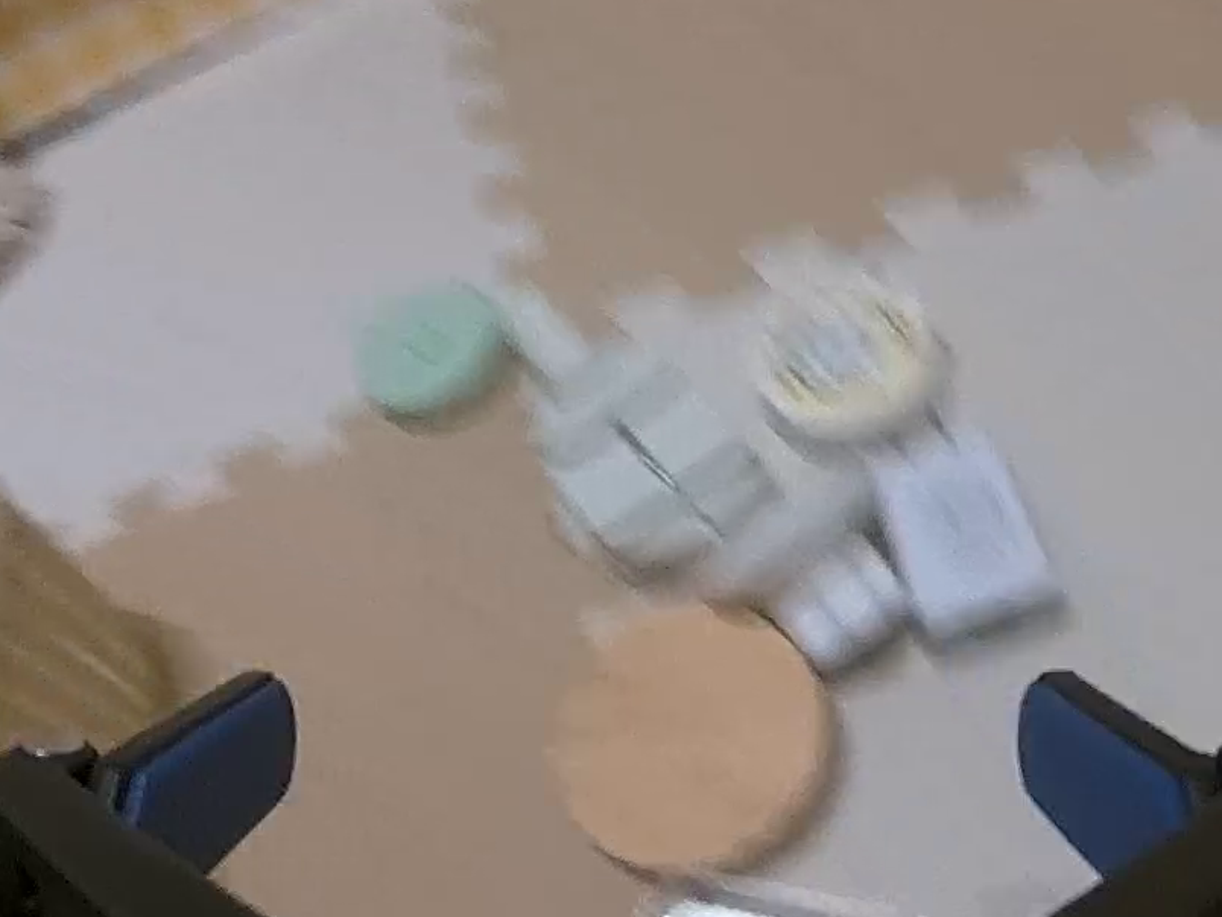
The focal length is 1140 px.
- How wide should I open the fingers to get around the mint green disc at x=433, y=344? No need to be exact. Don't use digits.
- five centimetres
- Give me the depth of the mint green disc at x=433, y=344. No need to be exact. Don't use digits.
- thirty-six centimetres
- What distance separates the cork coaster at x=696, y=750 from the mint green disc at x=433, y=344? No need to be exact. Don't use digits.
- seventeen centimetres
